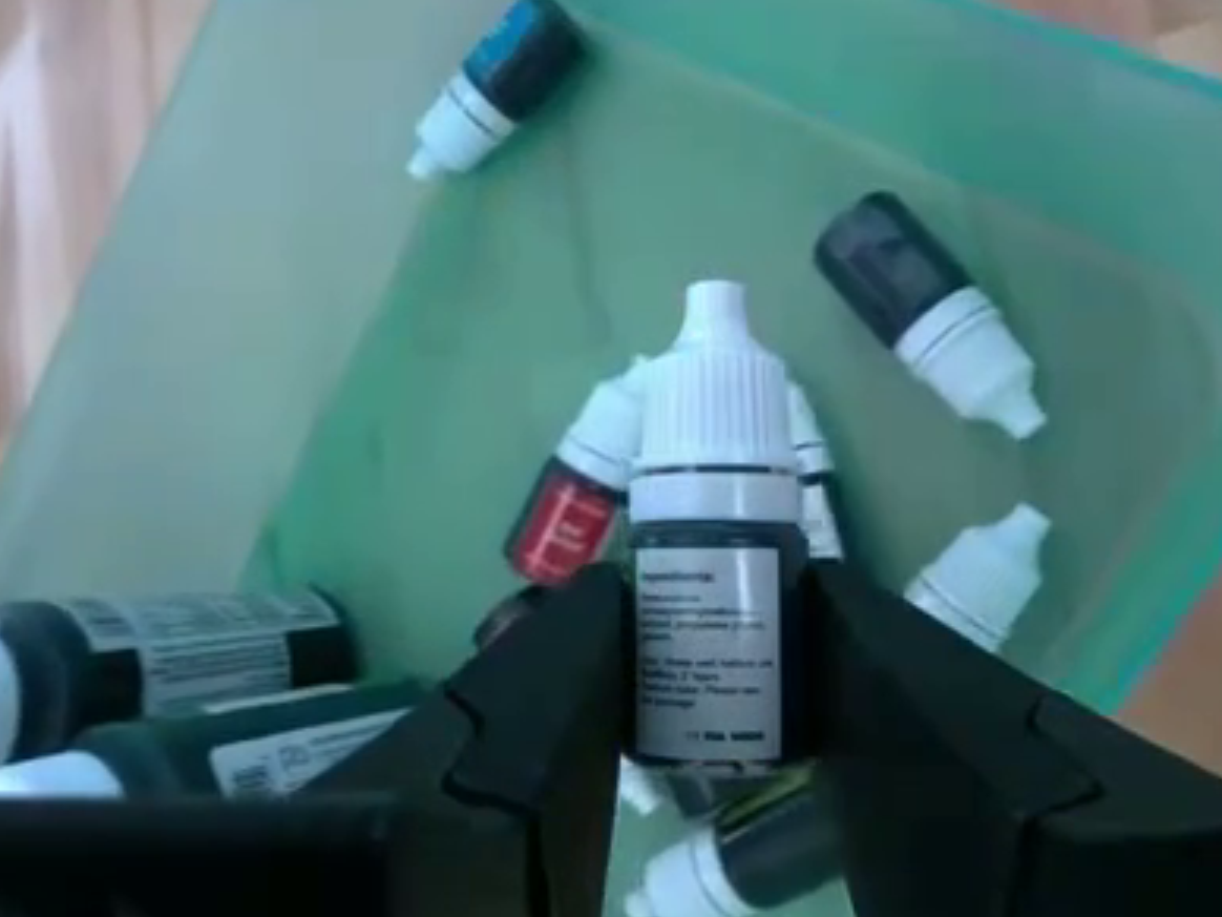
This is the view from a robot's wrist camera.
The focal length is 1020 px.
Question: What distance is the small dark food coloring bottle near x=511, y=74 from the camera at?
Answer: 0.216 metres.

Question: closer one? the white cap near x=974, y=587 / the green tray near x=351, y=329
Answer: The white cap.

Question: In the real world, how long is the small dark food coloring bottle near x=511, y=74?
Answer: 0.048 metres.

